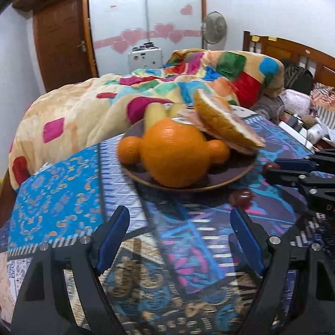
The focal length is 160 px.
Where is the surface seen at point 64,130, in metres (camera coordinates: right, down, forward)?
(-0.320, -0.111, 0.404)

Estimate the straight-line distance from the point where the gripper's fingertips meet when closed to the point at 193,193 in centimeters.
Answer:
4.2

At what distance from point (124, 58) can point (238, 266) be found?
2113 mm

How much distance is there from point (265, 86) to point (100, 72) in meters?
1.833

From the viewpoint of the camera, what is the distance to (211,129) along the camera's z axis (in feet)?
0.572

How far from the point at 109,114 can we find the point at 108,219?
0.340 metres

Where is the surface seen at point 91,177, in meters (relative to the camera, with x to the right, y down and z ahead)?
(-0.109, 0.015, 0.207)

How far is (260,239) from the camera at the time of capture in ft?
0.215

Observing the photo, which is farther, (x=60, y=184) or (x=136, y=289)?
(x=60, y=184)

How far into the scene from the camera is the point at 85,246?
0.067 metres

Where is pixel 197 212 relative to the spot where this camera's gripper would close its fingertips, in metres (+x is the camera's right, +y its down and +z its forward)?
(0.019, 0.011, 0.021)

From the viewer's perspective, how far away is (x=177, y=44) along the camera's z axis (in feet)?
5.288

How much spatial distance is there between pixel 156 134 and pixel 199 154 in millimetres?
39

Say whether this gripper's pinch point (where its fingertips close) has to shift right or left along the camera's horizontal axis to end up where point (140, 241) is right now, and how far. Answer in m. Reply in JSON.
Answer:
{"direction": "left", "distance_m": 0.037}

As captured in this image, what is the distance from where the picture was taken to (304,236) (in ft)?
0.338

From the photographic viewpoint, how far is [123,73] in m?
1.673

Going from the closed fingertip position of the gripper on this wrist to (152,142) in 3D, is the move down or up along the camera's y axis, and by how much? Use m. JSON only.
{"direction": "up", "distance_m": 0.054}

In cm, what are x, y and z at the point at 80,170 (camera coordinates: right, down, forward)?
(-13.5, 0.6, 21.9)

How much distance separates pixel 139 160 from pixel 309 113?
1.006 metres

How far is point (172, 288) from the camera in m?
0.100

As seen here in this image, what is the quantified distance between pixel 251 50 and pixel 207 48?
2.063ft

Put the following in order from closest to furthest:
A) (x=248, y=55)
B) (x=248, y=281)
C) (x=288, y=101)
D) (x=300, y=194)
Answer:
(x=248, y=281), (x=300, y=194), (x=248, y=55), (x=288, y=101)

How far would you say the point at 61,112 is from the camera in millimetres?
455

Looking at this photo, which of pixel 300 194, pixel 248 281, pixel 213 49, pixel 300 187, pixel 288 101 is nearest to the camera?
pixel 248 281

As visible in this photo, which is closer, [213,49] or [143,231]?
[143,231]

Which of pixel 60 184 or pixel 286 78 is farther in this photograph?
pixel 286 78

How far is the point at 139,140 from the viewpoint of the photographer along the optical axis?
0.585 ft
